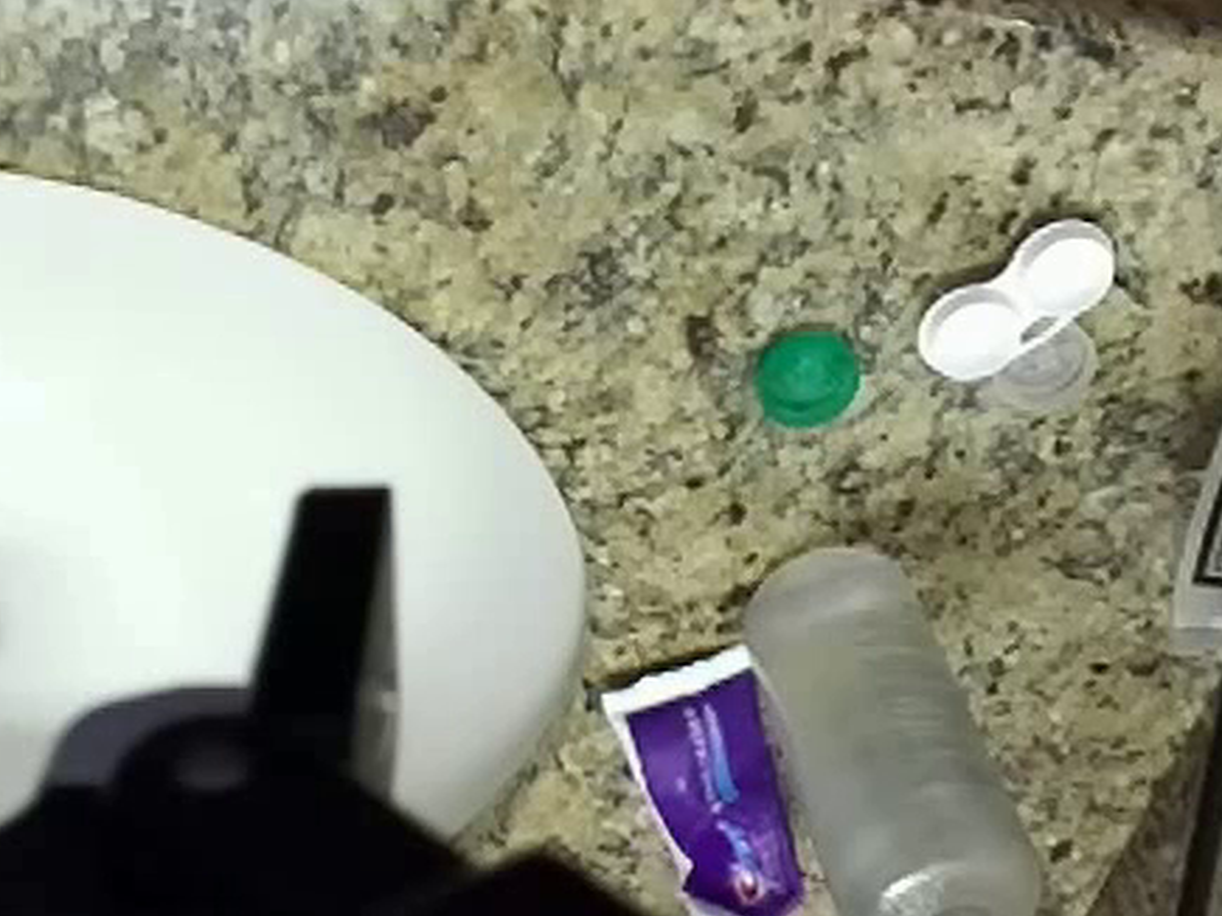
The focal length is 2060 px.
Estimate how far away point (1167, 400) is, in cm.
64.1
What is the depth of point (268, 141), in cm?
53.5
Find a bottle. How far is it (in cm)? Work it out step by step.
Location: (889, 776)
Opposite edges: (806, 828), (983, 750)
Span in pixels = sqrt((983 - 806)^2 + (828 - 750)^2) = 193 px
True span: about 5.5 cm
Distance from the camera = focal length * true span / span in pixels = 2060 * 5.5 / 193 = 58.7 cm
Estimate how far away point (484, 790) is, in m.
0.690
